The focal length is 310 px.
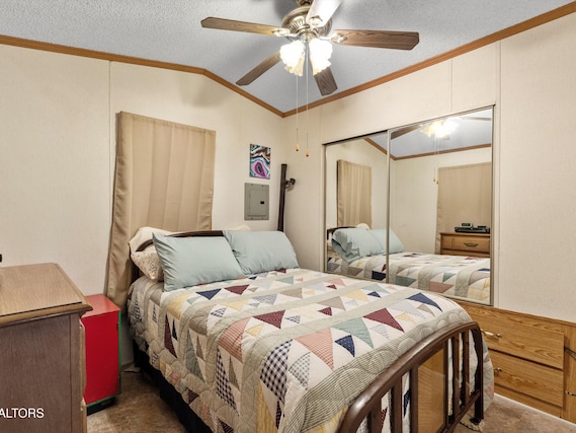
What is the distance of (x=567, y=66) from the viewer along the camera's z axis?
6.18 feet

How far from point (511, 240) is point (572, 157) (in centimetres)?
58

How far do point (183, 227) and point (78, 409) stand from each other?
1978 mm

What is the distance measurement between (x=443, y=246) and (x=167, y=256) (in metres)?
2.10

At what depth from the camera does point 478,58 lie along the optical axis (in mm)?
2229

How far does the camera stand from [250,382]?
47.0 inches

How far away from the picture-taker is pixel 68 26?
1920 mm

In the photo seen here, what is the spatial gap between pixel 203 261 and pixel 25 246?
3.87 ft

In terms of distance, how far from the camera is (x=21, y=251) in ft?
6.50

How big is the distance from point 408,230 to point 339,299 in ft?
4.01

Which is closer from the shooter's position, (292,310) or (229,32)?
(292,310)

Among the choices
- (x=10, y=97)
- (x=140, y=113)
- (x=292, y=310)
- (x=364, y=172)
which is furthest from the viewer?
(x=364, y=172)

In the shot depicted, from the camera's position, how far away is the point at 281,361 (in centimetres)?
111

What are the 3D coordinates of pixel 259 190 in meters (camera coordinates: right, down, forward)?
(-0.32, -0.29, 3.38)

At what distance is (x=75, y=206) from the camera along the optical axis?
2.20m

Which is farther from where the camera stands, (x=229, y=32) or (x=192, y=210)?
(x=192, y=210)

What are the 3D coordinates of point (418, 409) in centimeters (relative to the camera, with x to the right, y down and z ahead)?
(53, 79, 128)

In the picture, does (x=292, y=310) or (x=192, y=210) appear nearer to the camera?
(x=292, y=310)

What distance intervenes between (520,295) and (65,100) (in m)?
3.40

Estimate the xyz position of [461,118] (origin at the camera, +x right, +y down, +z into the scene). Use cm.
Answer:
(129, -73, 233)

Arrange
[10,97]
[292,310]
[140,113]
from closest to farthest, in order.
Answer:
[292,310]
[10,97]
[140,113]

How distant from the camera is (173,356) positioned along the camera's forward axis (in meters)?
1.75

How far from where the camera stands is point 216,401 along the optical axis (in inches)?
54.7
